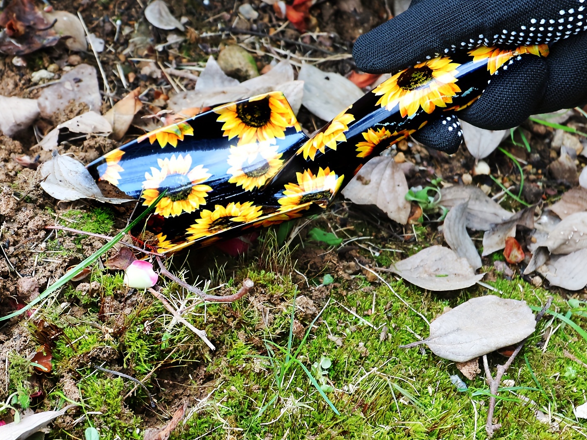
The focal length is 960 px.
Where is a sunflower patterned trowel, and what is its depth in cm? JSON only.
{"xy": [279, 153], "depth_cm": 58.6}
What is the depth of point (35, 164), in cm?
56.6
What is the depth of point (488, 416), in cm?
52.3
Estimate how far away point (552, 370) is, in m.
0.546
